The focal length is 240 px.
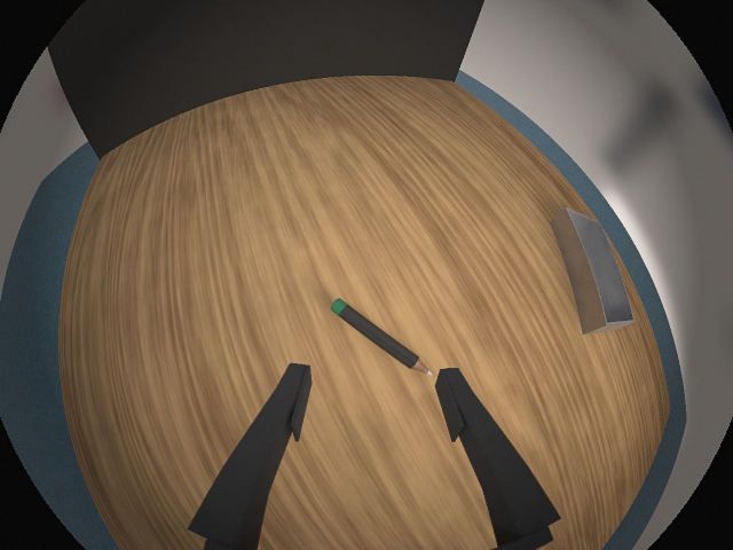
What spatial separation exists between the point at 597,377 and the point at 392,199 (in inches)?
15.25

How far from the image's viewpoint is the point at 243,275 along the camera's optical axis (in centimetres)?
21.8

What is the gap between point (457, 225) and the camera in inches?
11.17

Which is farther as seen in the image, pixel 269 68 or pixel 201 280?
pixel 269 68

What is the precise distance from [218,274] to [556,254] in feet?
1.47

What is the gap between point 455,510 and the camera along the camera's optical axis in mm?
142

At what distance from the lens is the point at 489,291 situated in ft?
0.81

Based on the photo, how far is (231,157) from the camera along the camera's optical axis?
0.29 metres

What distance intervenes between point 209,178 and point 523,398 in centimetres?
47.0

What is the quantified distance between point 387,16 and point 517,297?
653 millimetres

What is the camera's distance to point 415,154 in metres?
0.34

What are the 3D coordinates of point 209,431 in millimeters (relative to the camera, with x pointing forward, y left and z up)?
(150, 136, -135)

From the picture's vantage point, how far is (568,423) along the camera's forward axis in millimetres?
186

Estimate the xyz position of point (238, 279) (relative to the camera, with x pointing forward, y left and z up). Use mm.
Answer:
(216, 124, -4)

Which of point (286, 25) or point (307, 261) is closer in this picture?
point (307, 261)

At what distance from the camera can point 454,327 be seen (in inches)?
8.85

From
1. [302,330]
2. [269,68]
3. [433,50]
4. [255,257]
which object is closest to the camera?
[302,330]
